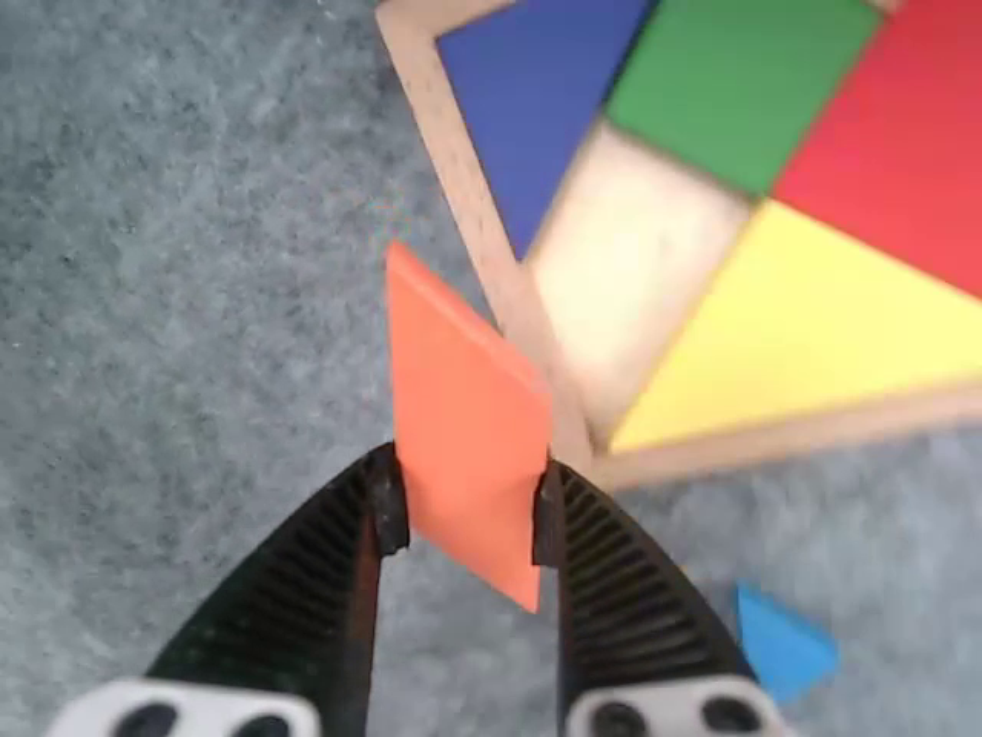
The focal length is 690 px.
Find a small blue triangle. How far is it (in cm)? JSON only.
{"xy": [783, 647], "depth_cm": 19.4}
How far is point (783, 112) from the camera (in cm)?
13.8
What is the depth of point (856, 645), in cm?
19.9
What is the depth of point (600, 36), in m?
0.138
